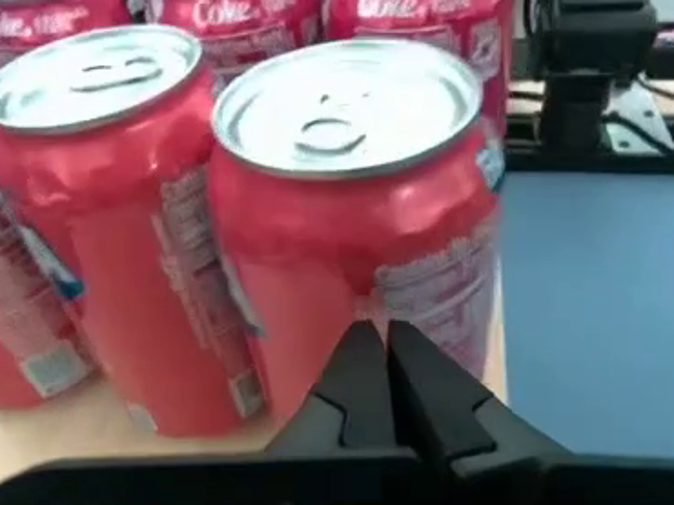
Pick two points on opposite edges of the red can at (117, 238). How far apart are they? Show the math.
True size ≈ 12.0 cm
Edges: (87, 34), (146, 425)
Size in the image = sqrt((146 - 87)^2 + (425 - 34)^2) = 395 px
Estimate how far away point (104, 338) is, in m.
0.164
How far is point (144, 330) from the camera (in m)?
0.159
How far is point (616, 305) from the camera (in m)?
0.414
